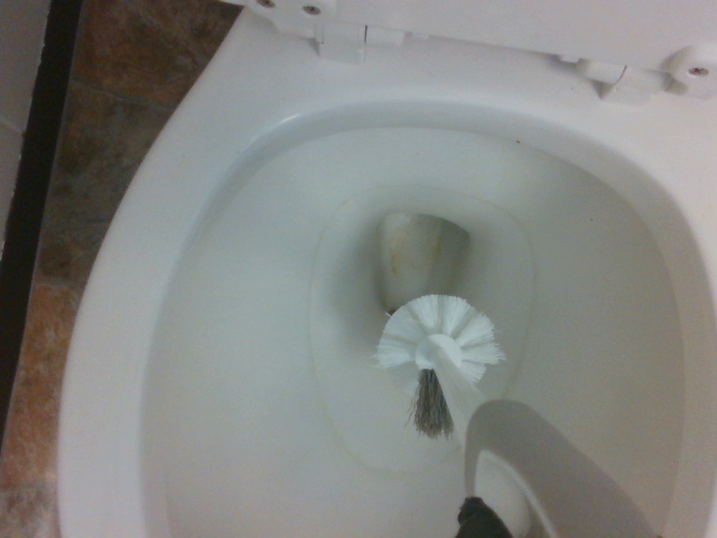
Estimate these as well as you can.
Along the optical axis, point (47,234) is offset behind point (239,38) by 366 mm.
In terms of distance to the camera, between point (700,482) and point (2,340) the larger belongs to point (2,340).
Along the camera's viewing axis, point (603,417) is 417 mm out.
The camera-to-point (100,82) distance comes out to 694 mm.
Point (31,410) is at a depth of 654 mm.
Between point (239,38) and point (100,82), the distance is 451 mm.
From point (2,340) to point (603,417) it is 531 mm.
